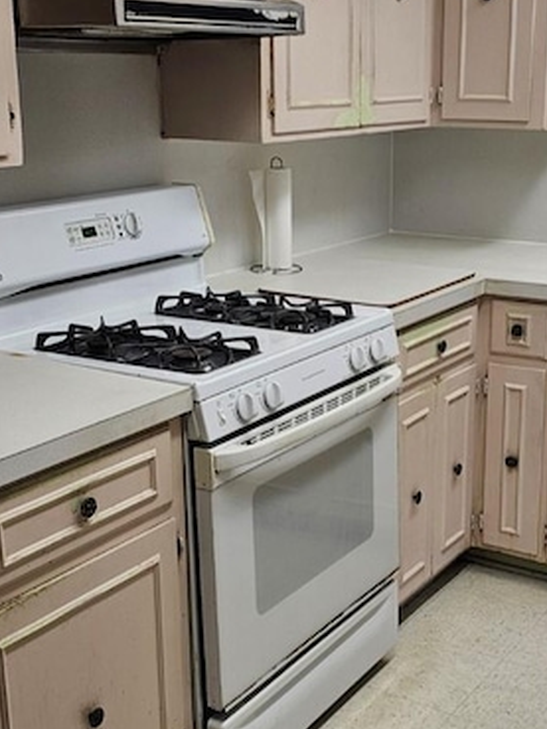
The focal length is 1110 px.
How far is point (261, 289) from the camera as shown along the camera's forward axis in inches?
118

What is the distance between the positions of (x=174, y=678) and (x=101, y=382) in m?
0.61

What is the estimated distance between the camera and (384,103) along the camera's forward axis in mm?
3227

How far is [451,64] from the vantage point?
11.3 feet

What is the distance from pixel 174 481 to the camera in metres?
2.12

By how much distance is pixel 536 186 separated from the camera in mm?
3693

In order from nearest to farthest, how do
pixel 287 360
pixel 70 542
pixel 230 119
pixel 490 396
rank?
pixel 70 542
pixel 287 360
pixel 230 119
pixel 490 396

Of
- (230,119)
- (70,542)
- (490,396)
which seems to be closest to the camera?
(70,542)

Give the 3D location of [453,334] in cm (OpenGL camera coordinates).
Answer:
(51, 8, -310)

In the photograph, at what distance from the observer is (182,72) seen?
2.83 meters

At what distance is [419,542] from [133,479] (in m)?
1.29

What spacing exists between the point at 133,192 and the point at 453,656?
1.47m

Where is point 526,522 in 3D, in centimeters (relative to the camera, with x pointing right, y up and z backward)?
(77, -48, -331)

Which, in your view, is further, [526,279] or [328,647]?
[526,279]

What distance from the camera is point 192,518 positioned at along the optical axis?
2.18 metres

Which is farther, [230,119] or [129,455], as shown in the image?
[230,119]

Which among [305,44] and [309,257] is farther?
[309,257]

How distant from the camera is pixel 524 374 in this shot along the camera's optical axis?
323cm

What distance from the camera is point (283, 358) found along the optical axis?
2.31 metres

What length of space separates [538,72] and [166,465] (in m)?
1.93

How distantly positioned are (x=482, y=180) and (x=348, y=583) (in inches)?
67.5

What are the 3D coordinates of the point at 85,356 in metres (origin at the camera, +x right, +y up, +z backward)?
(-0.39, 0.02, -2.32)

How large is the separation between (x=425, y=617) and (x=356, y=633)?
537mm
